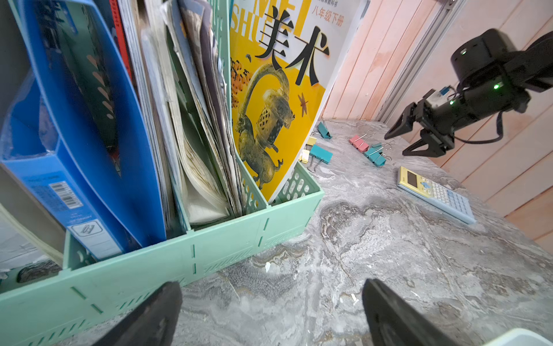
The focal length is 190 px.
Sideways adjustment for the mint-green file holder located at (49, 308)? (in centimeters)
Just about 15.6 centimetres left.

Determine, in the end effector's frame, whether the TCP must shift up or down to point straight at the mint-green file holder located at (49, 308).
The gripper should go down.

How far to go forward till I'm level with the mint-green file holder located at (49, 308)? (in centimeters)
I'd say 2.0 centimetres.

